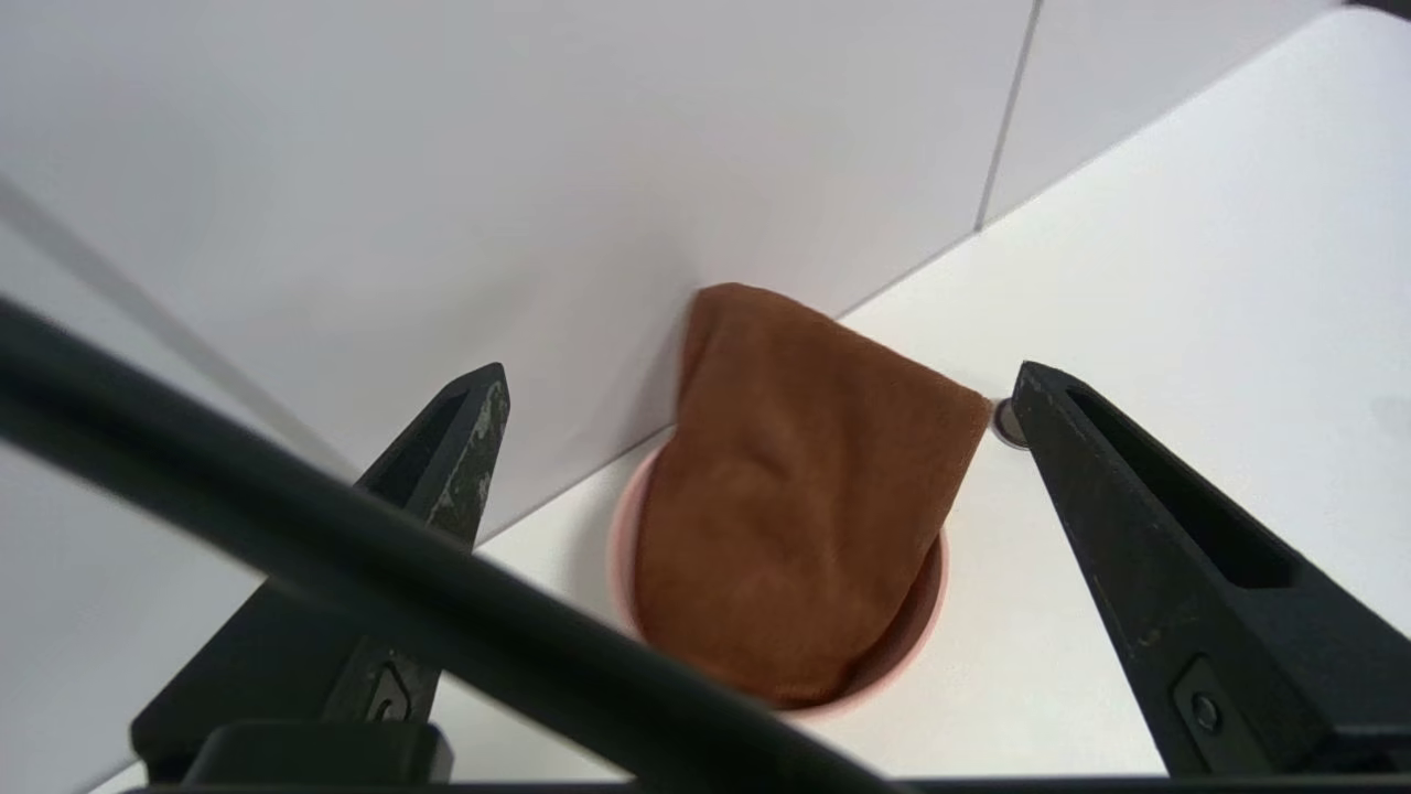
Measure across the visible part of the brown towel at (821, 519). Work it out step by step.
True size ~ 13.2 cm
Edges: (663, 450), (920, 563)
Apparent size = sqrt((920 - 663)**2 + (563 - 450)**2) = 281 px
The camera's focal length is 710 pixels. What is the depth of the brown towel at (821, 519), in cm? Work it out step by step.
Depth = focal length * true size / apparent size = 710 * 13.2 / 281 = 33.4 cm
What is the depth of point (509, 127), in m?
0.250
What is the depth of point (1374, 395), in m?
0.392
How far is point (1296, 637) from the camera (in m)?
0.069
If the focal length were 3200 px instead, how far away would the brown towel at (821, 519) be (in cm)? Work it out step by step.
Depth = focal length * true size / apparent size = 3200 * 13.2 / 281 = 150.3 cm
